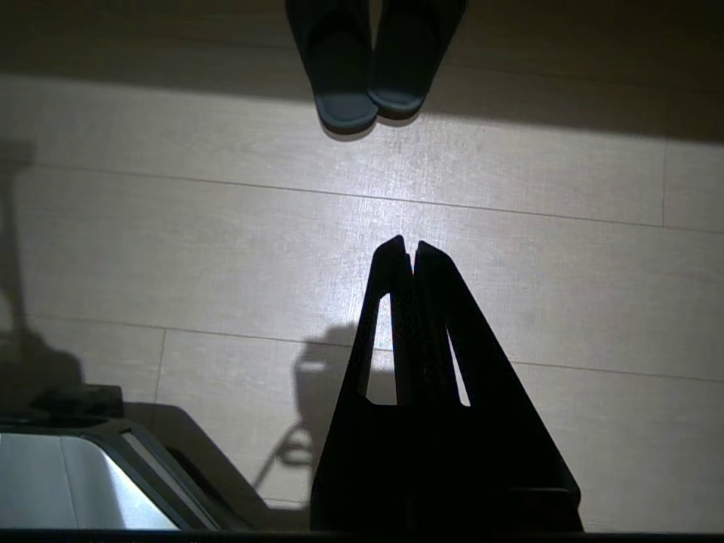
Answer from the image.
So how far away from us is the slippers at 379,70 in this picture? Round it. 62 cm
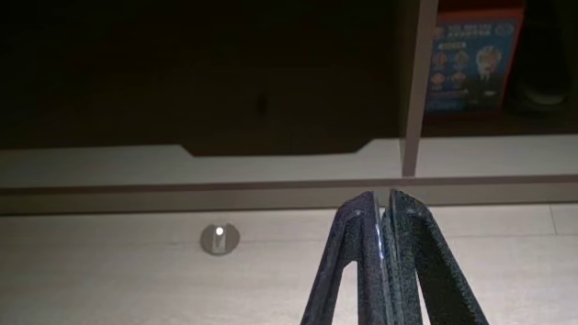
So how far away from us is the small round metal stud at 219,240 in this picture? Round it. 89 cm
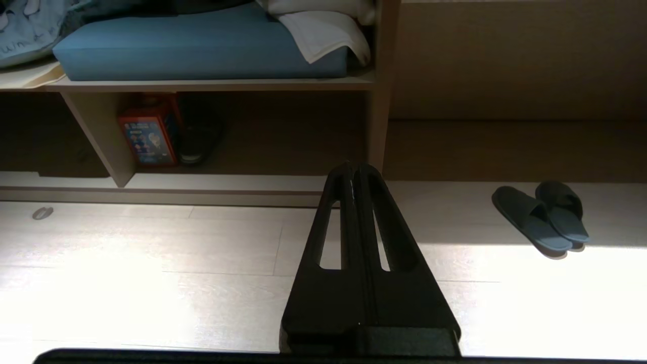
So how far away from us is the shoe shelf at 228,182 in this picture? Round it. 105 cm
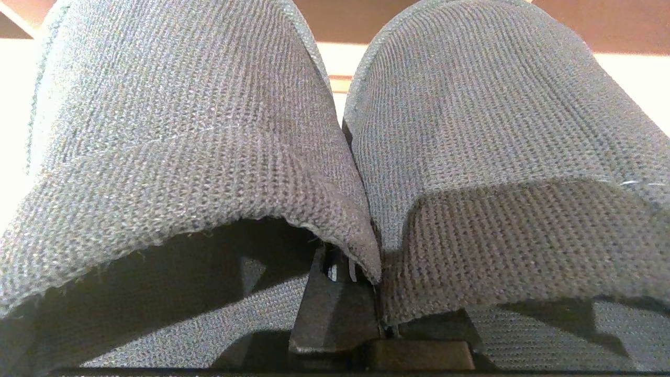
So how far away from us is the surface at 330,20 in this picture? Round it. 66 cm
